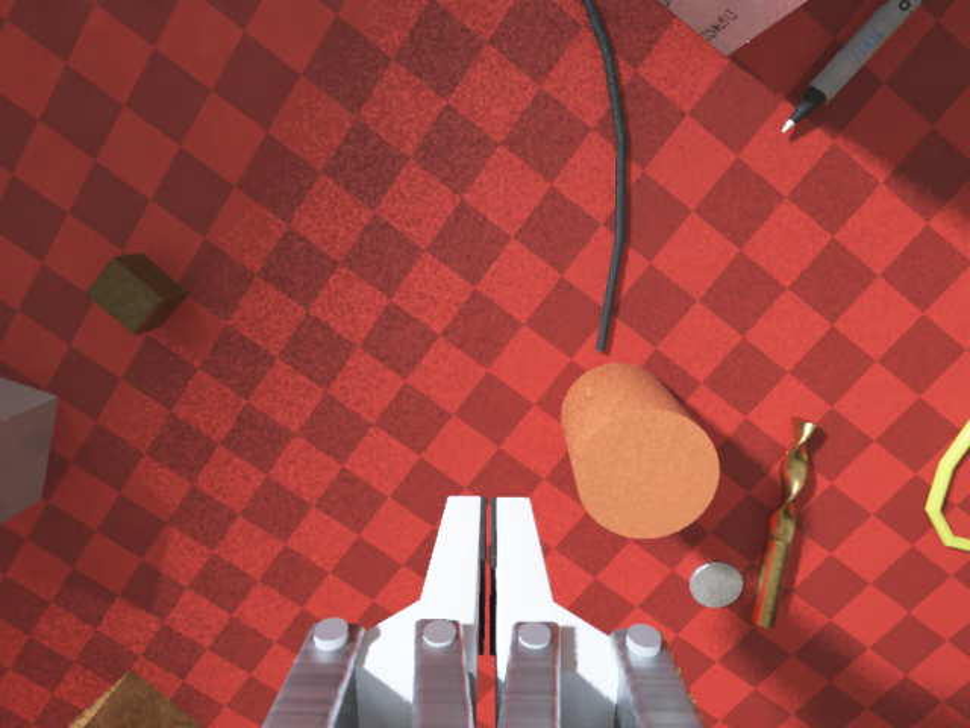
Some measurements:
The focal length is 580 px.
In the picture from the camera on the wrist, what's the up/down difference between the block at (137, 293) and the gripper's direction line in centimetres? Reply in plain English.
In the gripper's frame, the block at (137, 293) sits relative to its pointing line, up or down, at 4.1 centimetres up.
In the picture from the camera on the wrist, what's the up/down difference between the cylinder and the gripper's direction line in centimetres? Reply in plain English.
In the gripper's frame, the cylinder sits relative to its pointing line, up or down, at 0.1 centimetres up.
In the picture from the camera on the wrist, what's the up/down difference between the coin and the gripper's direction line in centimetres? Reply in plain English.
In the gripper's frame, the coin sits relative to its pointing line, up or down, at 7.8 centimetres down.
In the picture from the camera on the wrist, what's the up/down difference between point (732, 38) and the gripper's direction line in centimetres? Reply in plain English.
In the gripper's frame, point (732, 38) sits relative to its pointing line, up or down, at 11.6 centimetres up.
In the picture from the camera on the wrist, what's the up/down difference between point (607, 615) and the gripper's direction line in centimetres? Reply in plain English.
In the gripper's frame, point (607, 615) sits relative to its pointing line, up or down, at 9.5 centimetres down.
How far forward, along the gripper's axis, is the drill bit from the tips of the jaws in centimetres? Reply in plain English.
The remaining forward travel before the fingers are even with the drill bit is 8.5 centimetres.
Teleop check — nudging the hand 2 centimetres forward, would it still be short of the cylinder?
yes
